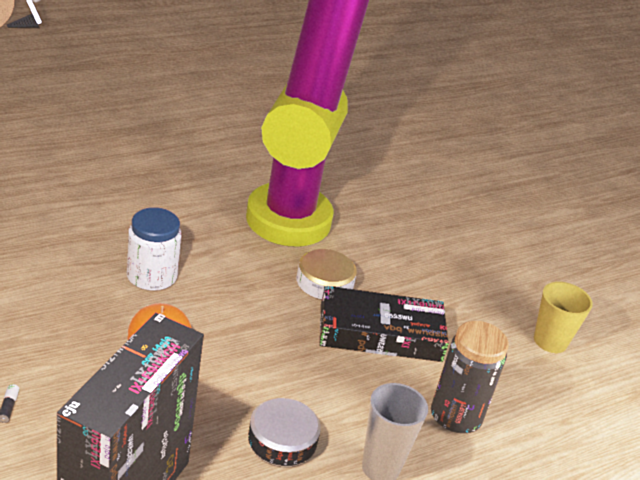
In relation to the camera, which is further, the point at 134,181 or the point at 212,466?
the point at 134,181

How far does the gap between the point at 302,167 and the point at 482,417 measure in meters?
0.45

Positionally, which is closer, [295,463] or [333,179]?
[295,463]

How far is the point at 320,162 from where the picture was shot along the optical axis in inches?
58.69

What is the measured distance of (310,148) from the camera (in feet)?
4.71

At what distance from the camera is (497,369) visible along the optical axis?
1212mm

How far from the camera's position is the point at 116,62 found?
1915mm

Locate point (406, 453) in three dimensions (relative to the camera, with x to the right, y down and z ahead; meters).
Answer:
(0.101, 0.248, 1.165)

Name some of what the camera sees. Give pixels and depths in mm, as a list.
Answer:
- box (383, 324): 1366 mm
- can (324, 271): 1443 mm

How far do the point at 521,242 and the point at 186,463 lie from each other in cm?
73.0

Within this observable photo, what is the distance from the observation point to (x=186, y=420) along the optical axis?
43.41 inches

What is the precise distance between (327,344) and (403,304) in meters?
0.13

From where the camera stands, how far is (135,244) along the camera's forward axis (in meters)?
1.36

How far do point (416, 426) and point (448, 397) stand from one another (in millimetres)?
130

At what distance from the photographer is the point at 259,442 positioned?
117.6 cm

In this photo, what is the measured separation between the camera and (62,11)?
2052 millimetres

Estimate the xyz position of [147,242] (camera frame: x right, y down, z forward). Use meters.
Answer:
(-0.233, 0.003, 1.353)

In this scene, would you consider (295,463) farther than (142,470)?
Yes
